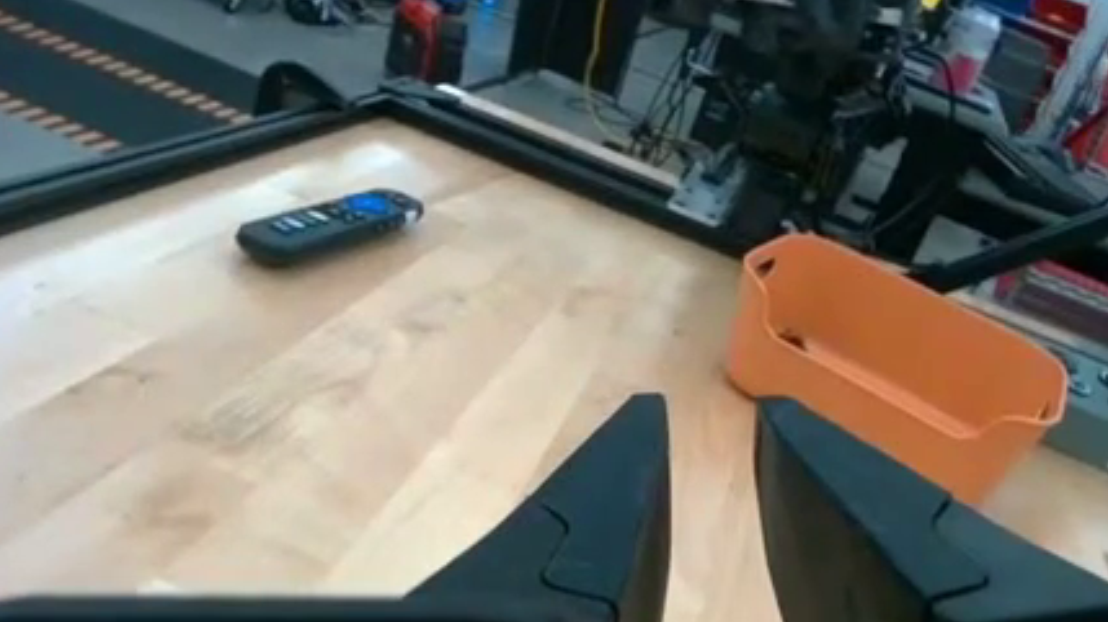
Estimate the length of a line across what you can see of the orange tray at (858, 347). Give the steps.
Actual size ≈ 18.8 cm
Edge pixels: (740, 292), (1038, 441)
Apparent size = √((1038 − 740)² + (441 − 292)²) = 333 px
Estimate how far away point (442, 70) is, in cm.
348.4
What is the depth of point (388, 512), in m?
0.344
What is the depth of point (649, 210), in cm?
75.4
